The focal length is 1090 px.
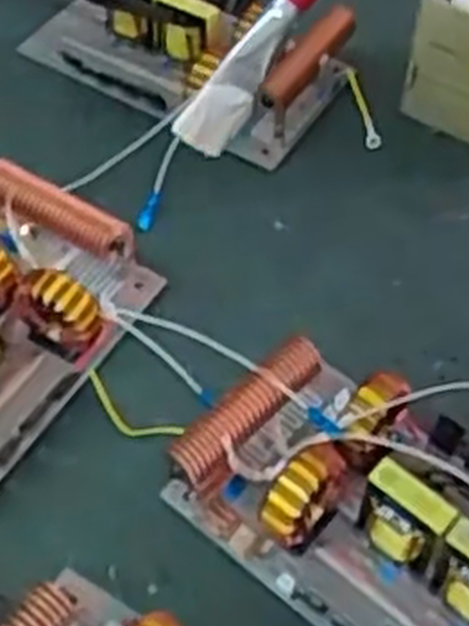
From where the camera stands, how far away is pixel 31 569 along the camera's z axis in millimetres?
579

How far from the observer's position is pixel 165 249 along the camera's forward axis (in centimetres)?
70.0

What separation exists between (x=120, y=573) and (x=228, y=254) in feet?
0.723

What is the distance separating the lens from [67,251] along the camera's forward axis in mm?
683

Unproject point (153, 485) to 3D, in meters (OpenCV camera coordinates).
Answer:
(-0.043, 0.091, 0.602)

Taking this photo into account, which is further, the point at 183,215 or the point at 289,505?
the point at 183,215

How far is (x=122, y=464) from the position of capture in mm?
611

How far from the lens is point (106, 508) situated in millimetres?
600

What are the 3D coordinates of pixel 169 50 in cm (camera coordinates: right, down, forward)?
(-5.0, -19.8, 80.9)

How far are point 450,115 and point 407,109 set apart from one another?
0.035m

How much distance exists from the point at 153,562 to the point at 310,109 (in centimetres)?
35.8

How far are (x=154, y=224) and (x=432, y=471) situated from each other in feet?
0.846

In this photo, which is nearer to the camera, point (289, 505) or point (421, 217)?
point (289, 505)

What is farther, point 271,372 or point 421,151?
point 421,151

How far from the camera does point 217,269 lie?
69.9 cm

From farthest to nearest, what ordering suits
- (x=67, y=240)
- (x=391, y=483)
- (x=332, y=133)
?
(x=332, y=133) > (x=67, y=240) > (x=391, y=483)

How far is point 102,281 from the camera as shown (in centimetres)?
67.3

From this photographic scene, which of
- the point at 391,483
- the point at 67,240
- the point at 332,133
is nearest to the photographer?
the point at 391,483

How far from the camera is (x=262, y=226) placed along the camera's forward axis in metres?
0.726

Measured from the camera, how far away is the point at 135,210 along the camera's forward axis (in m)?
0.725

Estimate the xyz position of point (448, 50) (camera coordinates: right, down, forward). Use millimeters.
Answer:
(149, -182, 735)

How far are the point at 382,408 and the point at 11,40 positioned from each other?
47.9cm

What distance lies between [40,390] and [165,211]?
15.6 cm
